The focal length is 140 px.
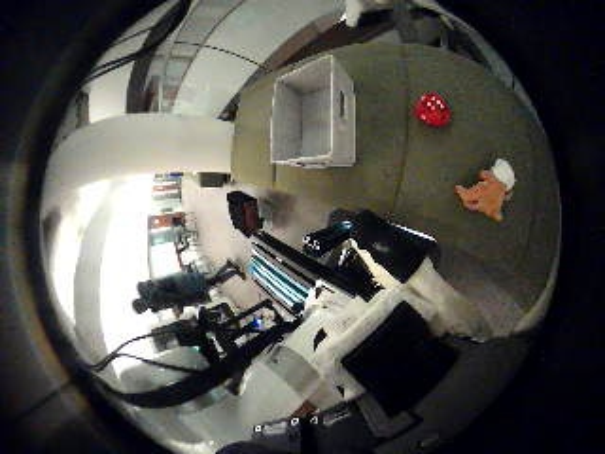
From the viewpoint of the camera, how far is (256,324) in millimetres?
1345

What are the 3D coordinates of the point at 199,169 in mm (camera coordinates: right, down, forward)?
(-927, -497, 1089)

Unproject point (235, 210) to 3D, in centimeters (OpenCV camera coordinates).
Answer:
(-68.9, -13.0, 143.5)

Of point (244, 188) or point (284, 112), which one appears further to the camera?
point (244, 188)

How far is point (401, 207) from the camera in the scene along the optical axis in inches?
15.17

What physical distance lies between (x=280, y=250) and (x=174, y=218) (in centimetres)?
707.0

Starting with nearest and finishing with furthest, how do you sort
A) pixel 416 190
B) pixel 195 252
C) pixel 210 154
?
pixel 416 190
pixel 210 154
pixel 195 252

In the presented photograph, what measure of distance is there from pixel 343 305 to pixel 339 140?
0.39m

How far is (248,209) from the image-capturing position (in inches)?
49.25

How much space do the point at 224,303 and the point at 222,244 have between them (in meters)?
1.61

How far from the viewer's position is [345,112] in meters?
0.33

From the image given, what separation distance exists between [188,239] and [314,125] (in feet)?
22.66

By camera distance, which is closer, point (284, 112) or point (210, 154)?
point (284, 112)

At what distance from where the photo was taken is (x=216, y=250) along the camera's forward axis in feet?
10.79

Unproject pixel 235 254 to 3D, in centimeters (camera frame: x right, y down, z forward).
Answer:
(-119.9, 58.6, 246.9)

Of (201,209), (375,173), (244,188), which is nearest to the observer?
(375,173)

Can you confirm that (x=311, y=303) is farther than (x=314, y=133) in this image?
No

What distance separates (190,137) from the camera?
3.027ft

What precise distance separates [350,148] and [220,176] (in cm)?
239.0

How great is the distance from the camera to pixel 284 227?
1.45m

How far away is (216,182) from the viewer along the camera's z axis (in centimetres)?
212.0

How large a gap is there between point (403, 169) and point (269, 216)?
1.41 m

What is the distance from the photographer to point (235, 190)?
2093 millimetres
